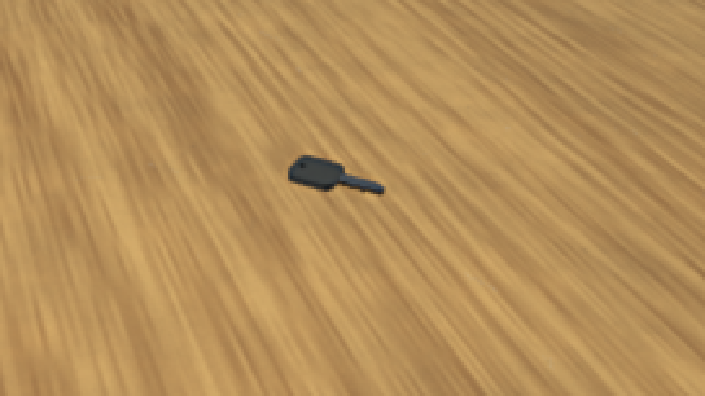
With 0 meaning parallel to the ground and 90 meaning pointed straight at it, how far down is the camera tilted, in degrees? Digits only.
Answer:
30
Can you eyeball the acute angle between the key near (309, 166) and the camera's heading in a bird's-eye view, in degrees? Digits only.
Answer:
76
